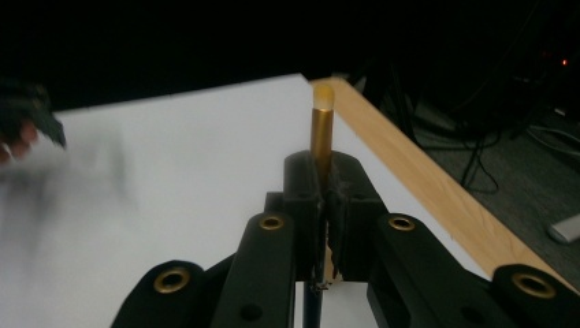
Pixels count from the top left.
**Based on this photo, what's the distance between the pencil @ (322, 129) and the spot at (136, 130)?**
42.6 centimeters.

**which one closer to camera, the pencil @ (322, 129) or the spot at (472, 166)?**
The pencil @ (322, 129).

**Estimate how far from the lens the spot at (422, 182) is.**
43.5 centimeters.

